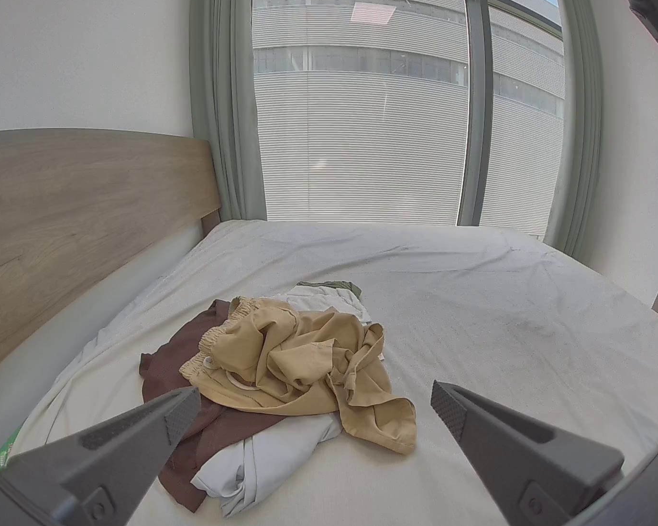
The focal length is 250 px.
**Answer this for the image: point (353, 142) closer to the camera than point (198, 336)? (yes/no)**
No

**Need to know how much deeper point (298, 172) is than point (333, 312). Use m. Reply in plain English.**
Roughly 1.04 m.

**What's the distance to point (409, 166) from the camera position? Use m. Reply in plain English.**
1.47 m or so.

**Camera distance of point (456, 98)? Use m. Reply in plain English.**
Its depth is about 1.31 m.

